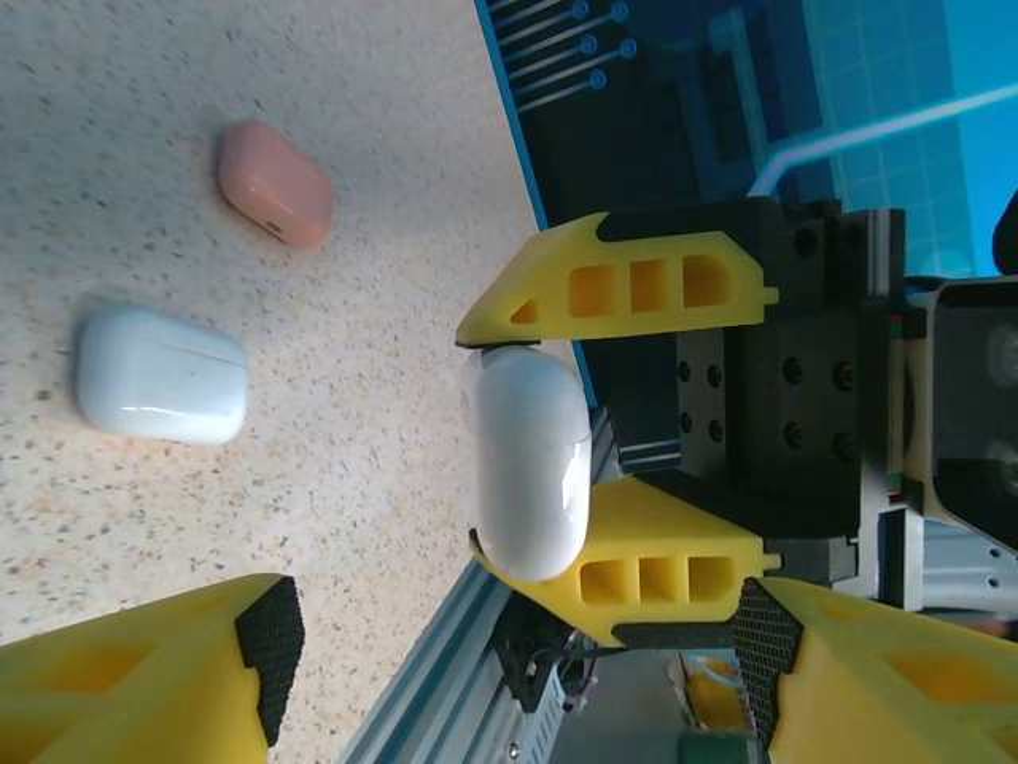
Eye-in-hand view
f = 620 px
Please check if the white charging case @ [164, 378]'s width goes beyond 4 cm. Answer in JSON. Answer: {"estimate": true}
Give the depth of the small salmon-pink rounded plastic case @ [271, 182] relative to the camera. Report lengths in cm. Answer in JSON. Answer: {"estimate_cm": 27.0}
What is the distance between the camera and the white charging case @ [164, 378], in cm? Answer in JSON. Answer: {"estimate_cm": 20.6}
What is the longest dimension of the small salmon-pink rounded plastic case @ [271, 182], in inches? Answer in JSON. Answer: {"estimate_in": 2.2}
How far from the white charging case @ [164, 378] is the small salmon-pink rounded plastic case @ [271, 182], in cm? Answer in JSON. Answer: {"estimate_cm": 10.8}
